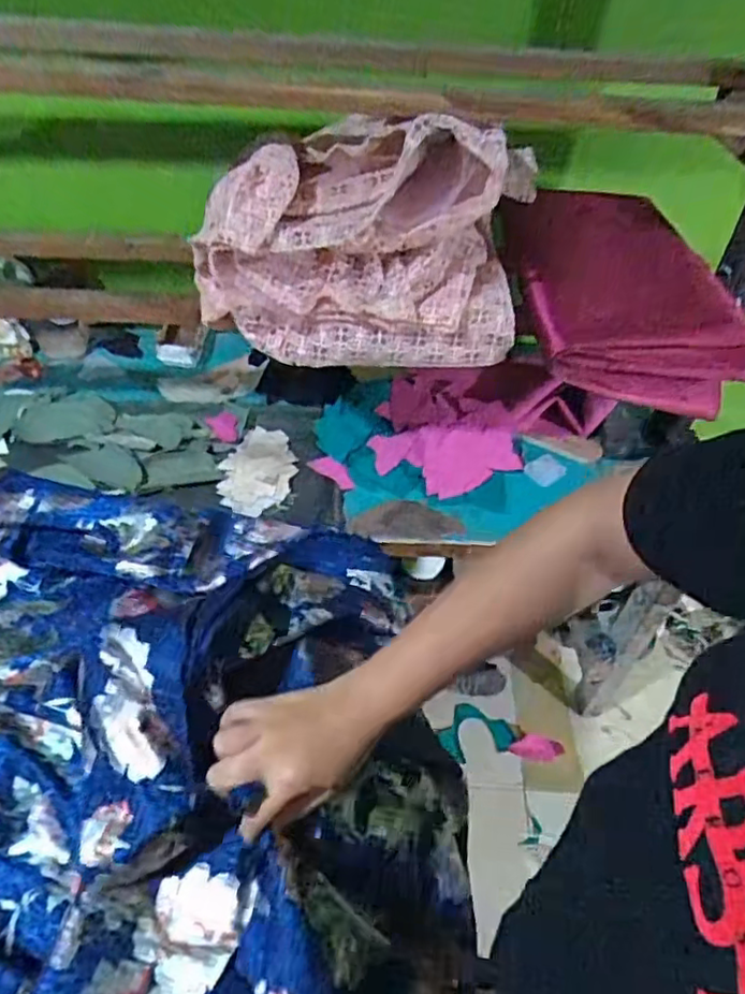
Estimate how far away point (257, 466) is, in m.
0.921
